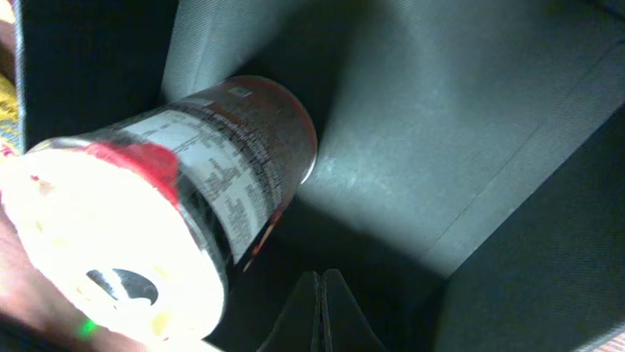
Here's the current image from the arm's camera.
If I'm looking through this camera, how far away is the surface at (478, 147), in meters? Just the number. 0.156
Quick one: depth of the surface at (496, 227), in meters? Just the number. 0.169
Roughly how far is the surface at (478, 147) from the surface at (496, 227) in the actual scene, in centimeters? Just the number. 4.4
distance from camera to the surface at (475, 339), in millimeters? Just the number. 141
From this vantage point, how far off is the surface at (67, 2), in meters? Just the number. 0.109
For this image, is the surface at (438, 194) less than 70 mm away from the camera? No
